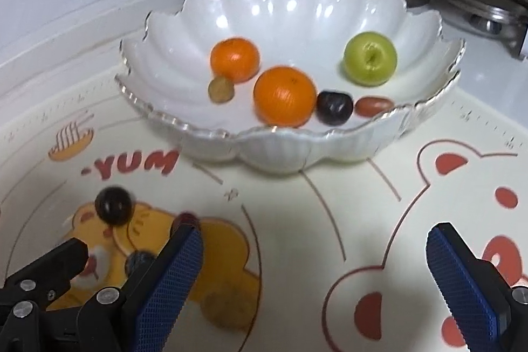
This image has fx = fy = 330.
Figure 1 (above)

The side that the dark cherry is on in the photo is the left.
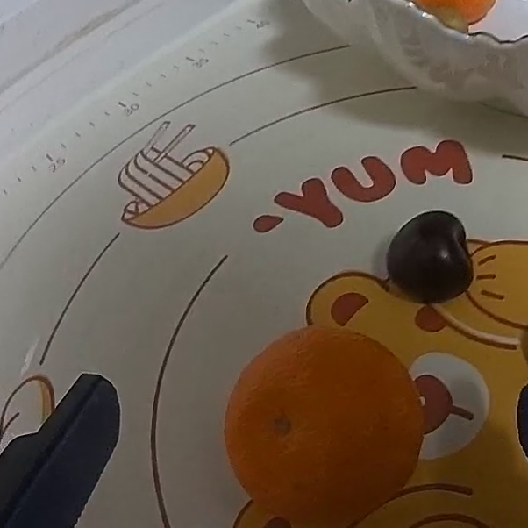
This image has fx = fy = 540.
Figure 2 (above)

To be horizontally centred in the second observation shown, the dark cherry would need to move left.
